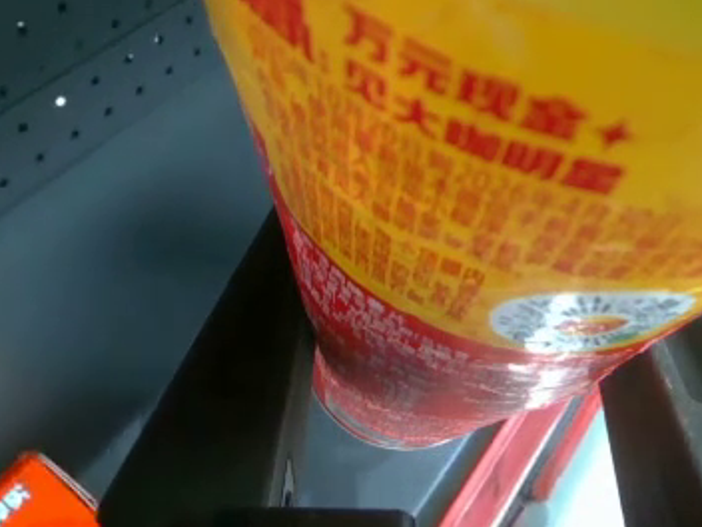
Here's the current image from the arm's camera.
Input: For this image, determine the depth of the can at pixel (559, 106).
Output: 3.6 cm.
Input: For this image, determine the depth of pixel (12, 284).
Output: 35.0 cm.
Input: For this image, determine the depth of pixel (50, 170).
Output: 38.8 cm.
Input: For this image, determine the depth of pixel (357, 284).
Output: 6.5 cm.
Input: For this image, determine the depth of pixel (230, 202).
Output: 38.4 cm.
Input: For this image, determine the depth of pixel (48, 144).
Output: 37.7 cm.
